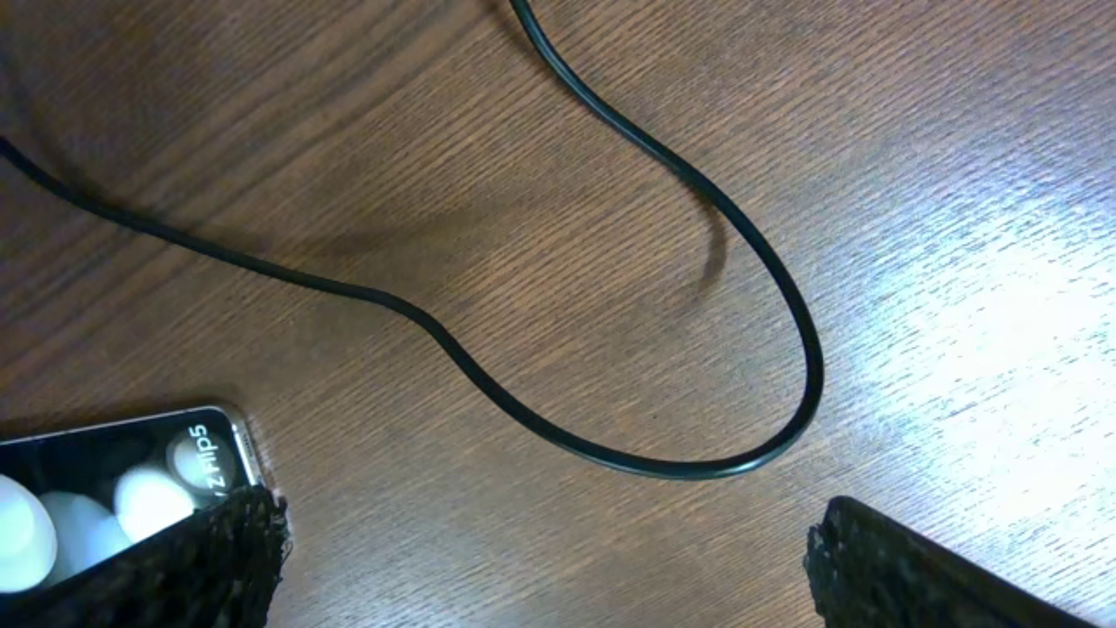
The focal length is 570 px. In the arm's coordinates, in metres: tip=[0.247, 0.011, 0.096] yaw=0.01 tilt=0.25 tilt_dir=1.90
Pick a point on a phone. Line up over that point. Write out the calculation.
Phone: pixel (102, 482)
Spot straight below the gripper: (579, 355)
Offset right in the image ≈ -0.188 m
Offset up in the image ≈ -0.055 m
Image right, in the arm's axes = (cos(yaw), sin(yaw)) = (cos(0.01), sin(0.01)) = (1.000, 0.010)
Image up, in the arm's axes = (-sin(yaw), cos(yaw)) = (-0.010, 1.000)
Move = offset right · image right + offset up · image up = -0.188 · (1.000, 0.010) + (-0.055) · (-0.010, 1.000) = (-0.187, -0.057) m
Target = tip + move = (0.247, 0.011) + (-0.187, -0.057) = (0.060, -0.046) m
Distance to move = √((-0.187)² + (-0.057)²) = 0.195 m
Lined up before moving (within 0.02 m)? 0.195 ≥ 0.02, so no
